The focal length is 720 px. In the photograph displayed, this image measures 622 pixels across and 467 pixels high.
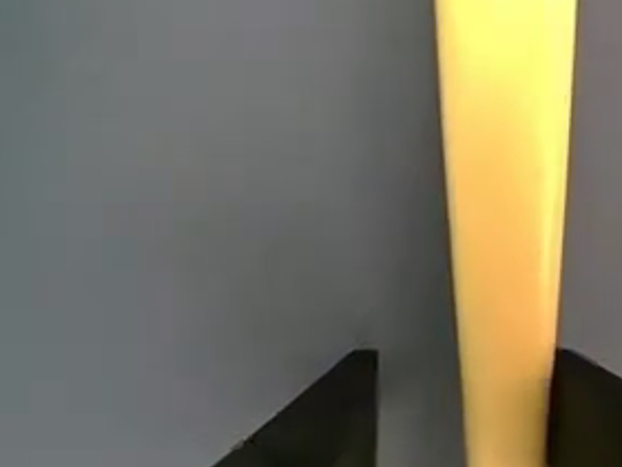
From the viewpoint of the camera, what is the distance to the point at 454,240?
3.73 inches

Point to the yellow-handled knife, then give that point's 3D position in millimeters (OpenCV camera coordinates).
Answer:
(503, 180), at (25, -7, 90)

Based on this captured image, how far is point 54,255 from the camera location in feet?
0.341

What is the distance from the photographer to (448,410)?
0.350 ft

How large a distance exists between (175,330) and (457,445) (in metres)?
0.046

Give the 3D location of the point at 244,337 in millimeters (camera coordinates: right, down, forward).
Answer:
(-9, 15, 105)

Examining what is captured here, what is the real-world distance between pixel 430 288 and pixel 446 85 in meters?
0.030

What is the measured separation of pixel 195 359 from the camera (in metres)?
0.106

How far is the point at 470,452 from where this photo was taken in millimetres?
102

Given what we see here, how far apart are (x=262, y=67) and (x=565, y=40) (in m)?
0.040

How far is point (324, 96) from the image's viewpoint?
10.1 cm

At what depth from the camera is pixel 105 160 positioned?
102 mm

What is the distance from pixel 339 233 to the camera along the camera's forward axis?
103 millimetres

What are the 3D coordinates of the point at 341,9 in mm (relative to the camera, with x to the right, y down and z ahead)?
(5, -31, 99)

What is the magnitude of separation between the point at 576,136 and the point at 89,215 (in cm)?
7.0
